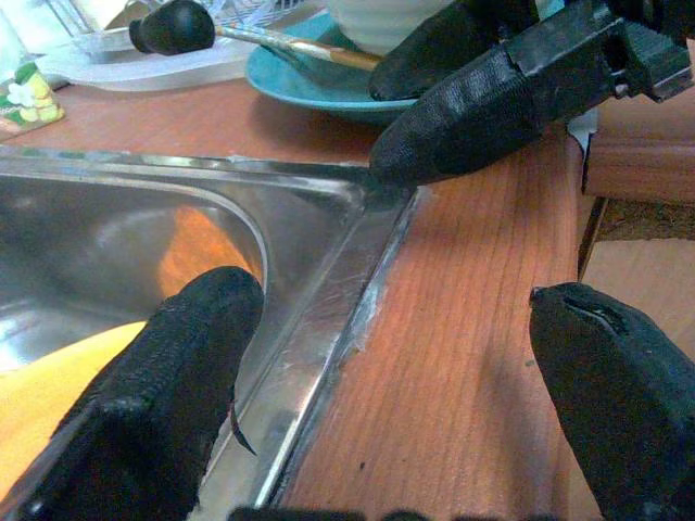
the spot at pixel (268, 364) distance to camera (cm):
14.2
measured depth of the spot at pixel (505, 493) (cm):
10.9
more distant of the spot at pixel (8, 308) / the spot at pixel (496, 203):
spot at pixel (8, 308)
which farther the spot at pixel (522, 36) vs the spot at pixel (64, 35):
spot at pixel (64, 35)
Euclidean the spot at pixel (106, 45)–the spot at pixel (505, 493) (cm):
51.9
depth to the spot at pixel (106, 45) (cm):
44.0
